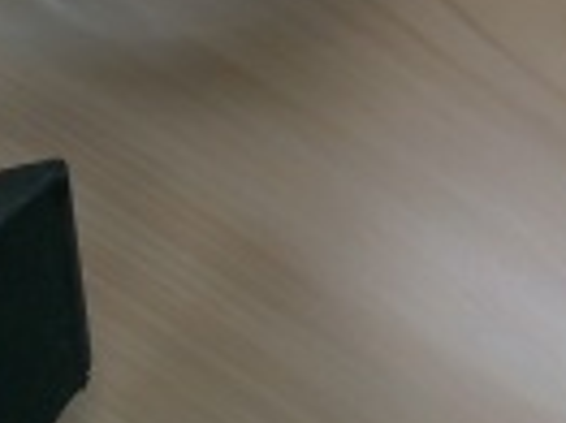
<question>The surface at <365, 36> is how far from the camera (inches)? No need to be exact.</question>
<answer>5 inches</answer>
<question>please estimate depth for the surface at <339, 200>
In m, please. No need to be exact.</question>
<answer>0.12 metres</answer>
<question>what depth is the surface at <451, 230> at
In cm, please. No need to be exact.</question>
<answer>12 centimetres</answer>
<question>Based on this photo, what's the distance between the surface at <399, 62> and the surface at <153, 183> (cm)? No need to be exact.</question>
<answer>4 centimetres</answer>
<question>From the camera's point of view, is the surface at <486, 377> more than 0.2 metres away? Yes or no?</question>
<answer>No</answer>
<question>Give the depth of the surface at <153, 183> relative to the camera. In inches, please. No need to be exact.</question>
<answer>5 inches</answer>
